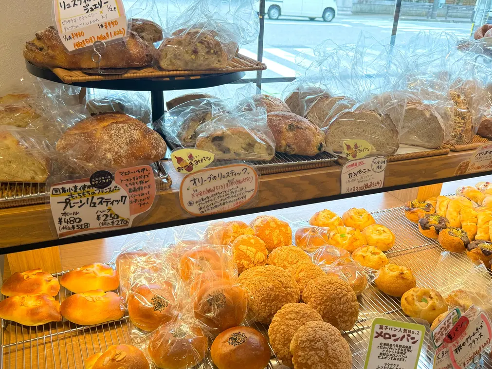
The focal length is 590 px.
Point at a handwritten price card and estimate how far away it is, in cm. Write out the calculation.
Location: (89, 205)
Edges: (50, 209), (129, 200)
Apparent span = √((129 - 50)² + (209 - 200)²) = 80 px
Actual span ≈ 9.0 cm
Depth = focal length · actual span / apparent span = 590 · 9.0 / 80 = 66.4 cm
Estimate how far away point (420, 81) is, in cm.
102.4
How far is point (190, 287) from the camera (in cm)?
97.3
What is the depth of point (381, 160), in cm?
85.7
